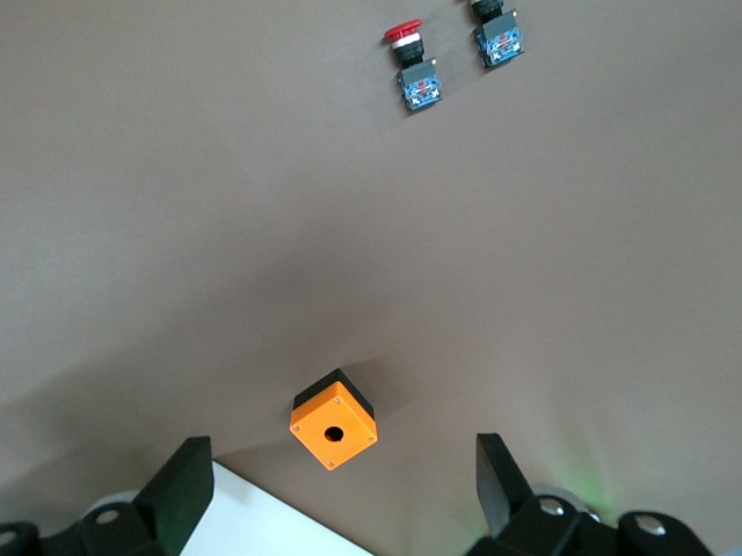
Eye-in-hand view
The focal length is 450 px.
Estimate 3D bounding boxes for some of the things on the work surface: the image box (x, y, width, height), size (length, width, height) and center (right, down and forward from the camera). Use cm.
- orange box: [290, 370, 88, 100], [8.5, 8.0, 6.2], [-4.3, 16.3, 54.1] cm

